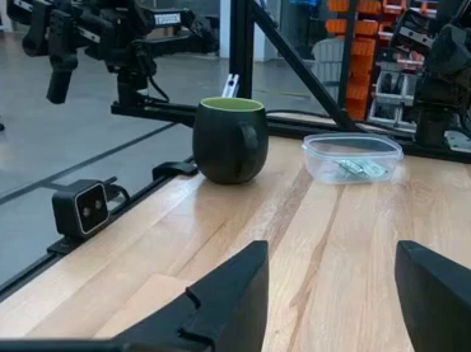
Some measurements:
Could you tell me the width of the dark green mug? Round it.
Approx. 10 centimetres

